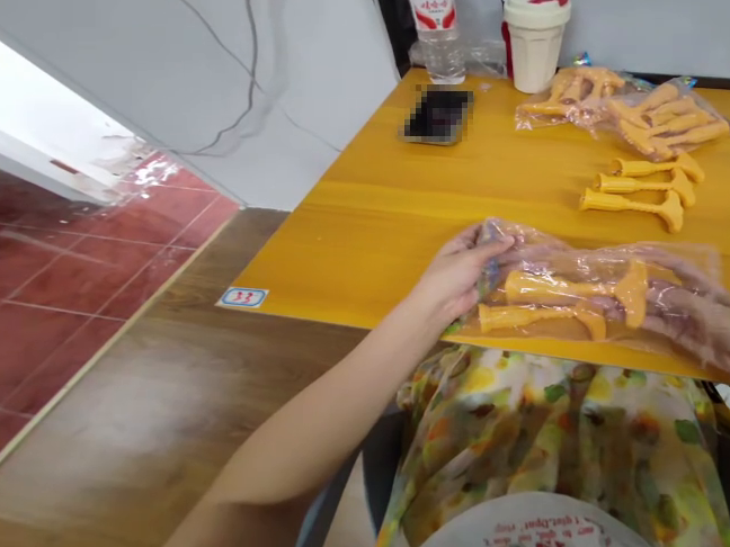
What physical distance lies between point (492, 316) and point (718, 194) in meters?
0.337

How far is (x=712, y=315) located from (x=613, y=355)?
9.8cm

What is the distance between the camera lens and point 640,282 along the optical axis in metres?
0.225

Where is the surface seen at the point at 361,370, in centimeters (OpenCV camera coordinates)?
(0.0, 10.2, 31.9)

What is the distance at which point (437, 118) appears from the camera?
0.632 m

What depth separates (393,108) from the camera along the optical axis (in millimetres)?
545

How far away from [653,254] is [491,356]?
322 millimetres

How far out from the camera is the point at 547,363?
0.486 m

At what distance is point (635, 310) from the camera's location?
227 millimetres

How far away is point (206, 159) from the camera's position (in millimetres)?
1322

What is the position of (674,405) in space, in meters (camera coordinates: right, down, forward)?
(0.384, 0.238, 0.373)

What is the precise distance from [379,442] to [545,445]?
21.5 centimetres

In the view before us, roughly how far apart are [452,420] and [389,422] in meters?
0.091

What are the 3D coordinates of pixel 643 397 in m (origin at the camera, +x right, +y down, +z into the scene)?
(0.356, 0.229, 0.398)

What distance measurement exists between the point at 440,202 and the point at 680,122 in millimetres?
353

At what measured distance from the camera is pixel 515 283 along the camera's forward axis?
0.289 meters

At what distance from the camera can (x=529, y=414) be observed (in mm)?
447

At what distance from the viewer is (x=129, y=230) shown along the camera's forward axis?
196.9 cm
